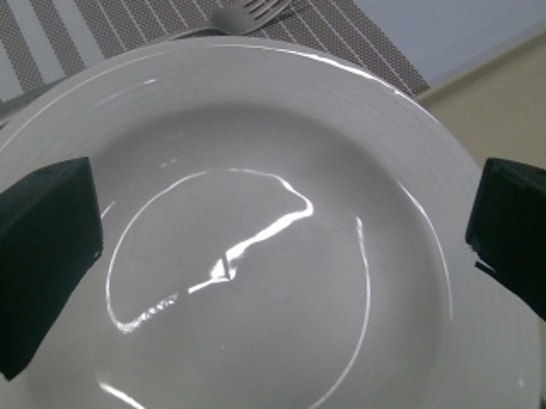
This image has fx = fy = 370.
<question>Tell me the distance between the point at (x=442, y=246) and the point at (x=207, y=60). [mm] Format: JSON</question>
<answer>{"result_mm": 127}</answer>
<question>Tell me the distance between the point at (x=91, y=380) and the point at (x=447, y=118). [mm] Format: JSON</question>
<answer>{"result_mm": 209}</answer>
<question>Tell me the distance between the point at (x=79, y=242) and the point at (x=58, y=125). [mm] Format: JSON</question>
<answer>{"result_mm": 91}</answer>
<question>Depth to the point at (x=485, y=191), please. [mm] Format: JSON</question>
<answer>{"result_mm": 83}</answer>
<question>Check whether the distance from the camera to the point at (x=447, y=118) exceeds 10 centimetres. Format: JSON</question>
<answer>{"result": true}</answer>
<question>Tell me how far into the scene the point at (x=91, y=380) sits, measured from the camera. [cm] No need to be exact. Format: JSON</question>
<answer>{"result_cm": 14}</answer>
